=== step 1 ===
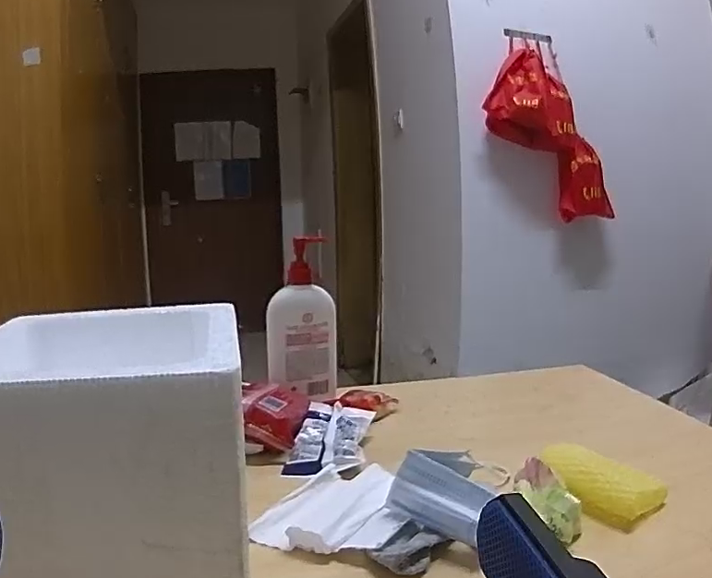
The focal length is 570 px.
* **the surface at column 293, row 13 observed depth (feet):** 13.7
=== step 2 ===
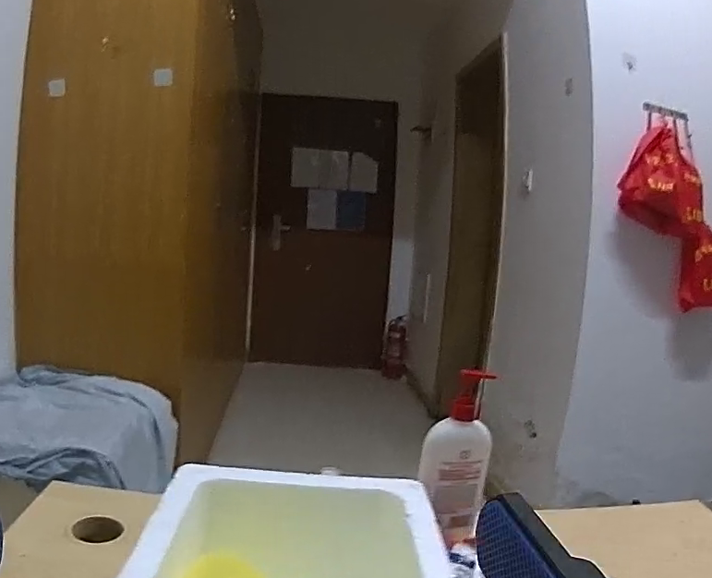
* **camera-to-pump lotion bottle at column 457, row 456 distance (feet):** 1.9
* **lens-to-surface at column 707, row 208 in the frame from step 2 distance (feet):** 5.8
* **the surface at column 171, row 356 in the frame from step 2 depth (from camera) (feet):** 5.7
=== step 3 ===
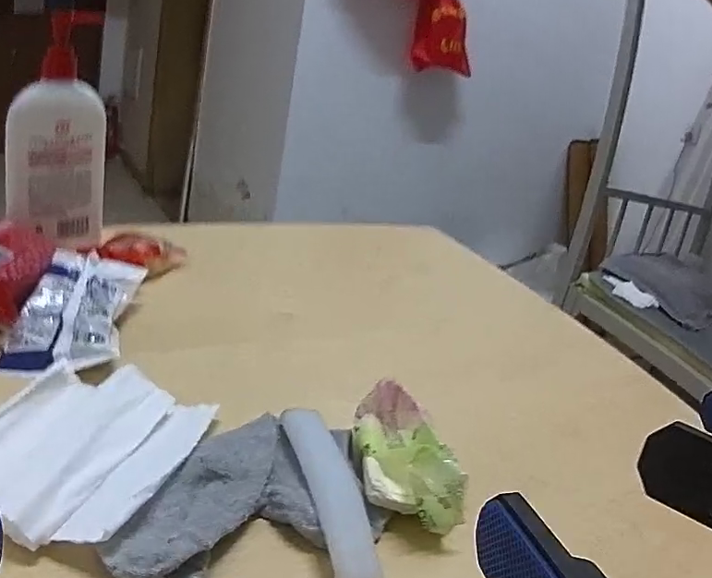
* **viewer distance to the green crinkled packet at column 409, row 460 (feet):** 0.8
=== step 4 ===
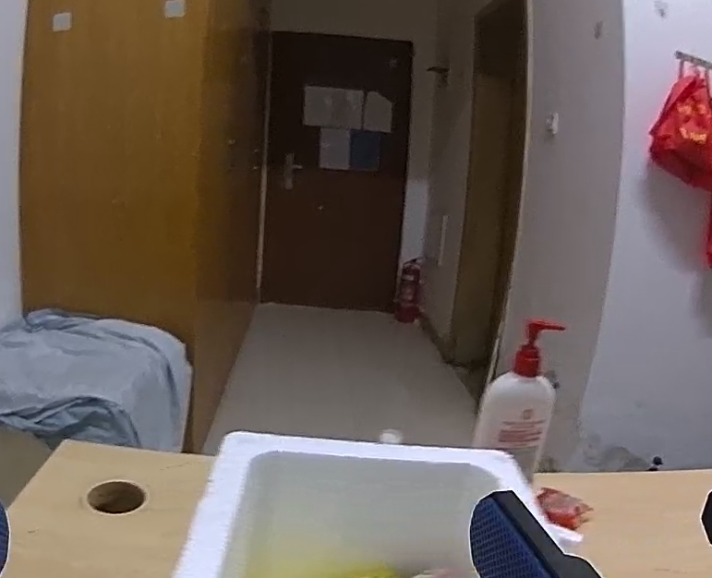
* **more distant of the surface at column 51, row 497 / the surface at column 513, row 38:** surface at column 513, row 38
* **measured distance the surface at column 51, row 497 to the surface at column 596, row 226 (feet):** 5.8
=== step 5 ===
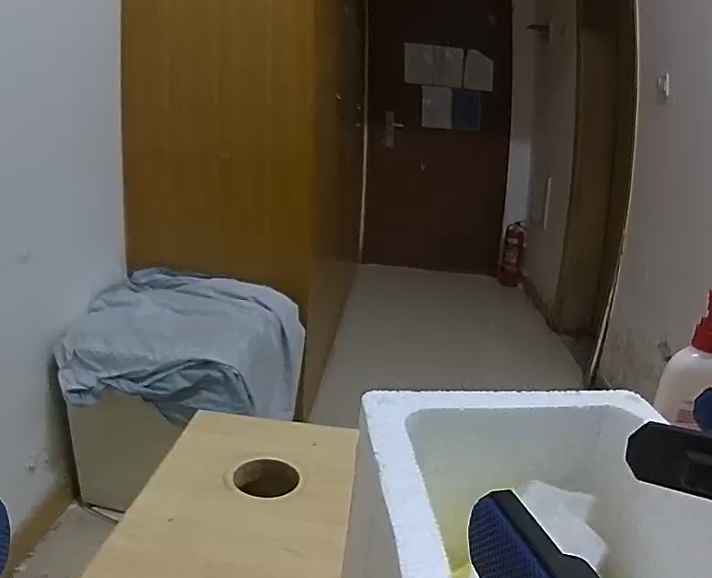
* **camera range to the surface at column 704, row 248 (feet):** 5.2
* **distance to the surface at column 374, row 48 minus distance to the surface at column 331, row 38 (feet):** 6.4
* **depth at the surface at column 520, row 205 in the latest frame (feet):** 13.4
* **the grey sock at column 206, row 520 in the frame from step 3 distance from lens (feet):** 0.7
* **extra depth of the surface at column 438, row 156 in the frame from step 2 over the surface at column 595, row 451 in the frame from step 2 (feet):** 6.2
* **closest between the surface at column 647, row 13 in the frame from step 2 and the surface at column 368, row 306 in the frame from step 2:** surface at column 647, row 13 in the frame from step 2
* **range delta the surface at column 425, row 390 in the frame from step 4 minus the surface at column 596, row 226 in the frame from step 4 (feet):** 3.8
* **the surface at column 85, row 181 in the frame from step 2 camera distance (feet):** 5.4
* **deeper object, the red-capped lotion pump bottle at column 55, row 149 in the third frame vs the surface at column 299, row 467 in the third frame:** red-capped lotion pump bottle at column 55, row 149 in the third frame
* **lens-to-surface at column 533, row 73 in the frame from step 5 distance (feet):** 12.6
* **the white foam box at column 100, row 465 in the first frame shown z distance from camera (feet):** 0.8
